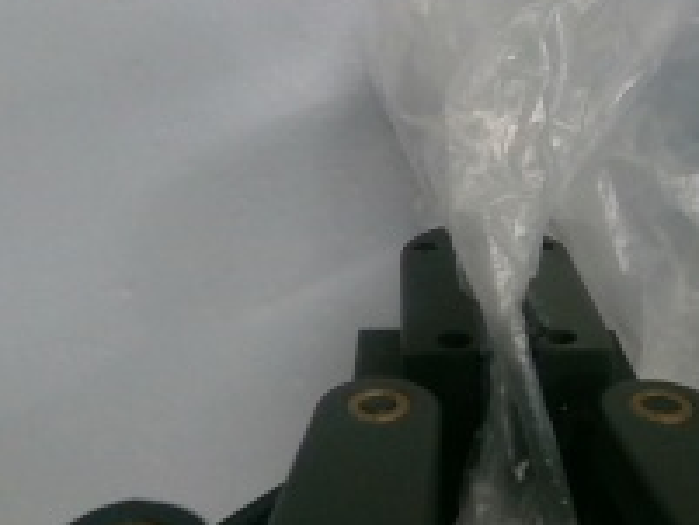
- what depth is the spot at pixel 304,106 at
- 13.2 cm.
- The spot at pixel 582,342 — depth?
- 8.2 cm.
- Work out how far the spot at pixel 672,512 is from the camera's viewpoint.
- 5.8 cm.
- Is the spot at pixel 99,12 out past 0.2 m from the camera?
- No.
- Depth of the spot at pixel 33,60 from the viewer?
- 12.8 cm.
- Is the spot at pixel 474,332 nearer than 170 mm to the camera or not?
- Yes.
